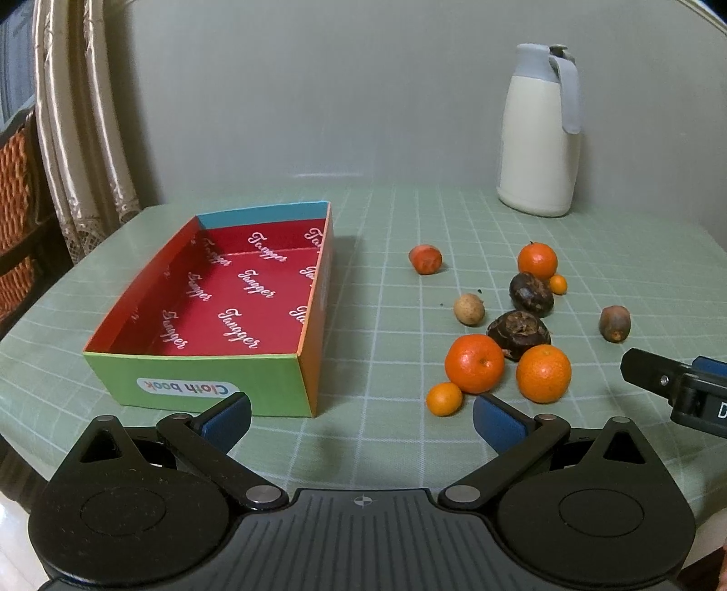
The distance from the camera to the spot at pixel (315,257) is 37.5 cm.
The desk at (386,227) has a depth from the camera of 43.6 cm.
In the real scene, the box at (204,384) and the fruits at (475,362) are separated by 16.9 cm, point to point.
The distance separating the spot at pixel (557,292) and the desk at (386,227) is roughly 23.2 cm.
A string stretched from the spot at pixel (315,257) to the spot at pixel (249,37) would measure 48.2 cm.
